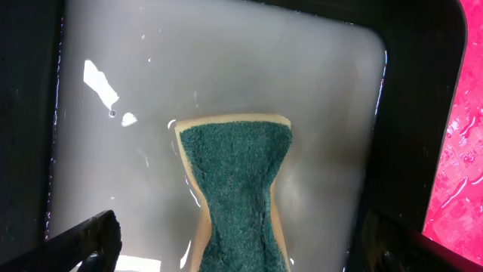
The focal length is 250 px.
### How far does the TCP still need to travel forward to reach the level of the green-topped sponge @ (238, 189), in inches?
0.8 inches

